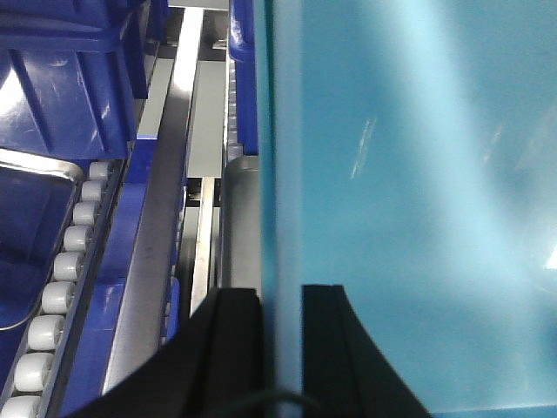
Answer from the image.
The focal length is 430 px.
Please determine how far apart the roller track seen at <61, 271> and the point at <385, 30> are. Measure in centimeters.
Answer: 36.0 centimeters
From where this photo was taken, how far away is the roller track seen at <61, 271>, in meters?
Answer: 0.415 meters
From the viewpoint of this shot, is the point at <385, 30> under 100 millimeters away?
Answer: no
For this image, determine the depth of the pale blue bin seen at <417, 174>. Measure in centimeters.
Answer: 21.5 centimeters
